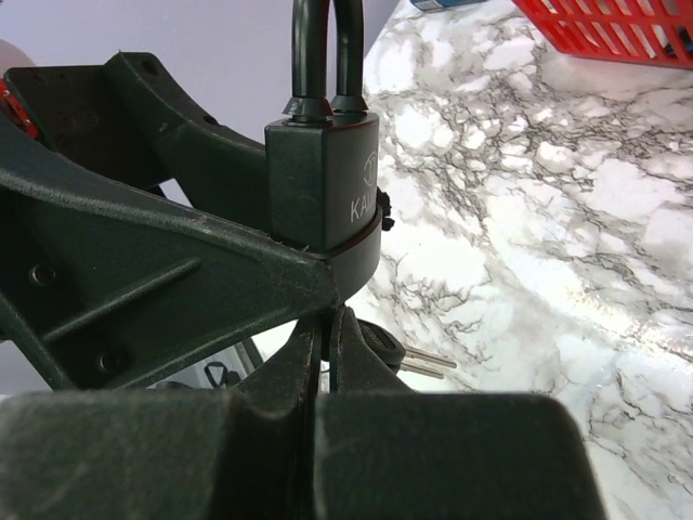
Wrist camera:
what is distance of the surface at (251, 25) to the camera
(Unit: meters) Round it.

Estimated at 0.58 meters.

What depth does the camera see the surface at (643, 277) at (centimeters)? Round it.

Roughly 28 centimeters from the viewpoint.

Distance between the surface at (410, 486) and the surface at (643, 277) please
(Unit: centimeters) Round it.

I'd say 32 centimeters.

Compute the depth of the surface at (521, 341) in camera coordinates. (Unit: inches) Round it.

Its depth is about 13 inches.

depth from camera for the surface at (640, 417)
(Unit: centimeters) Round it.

Looks like 26 centimeters.

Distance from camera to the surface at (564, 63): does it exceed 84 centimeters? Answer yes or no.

No.

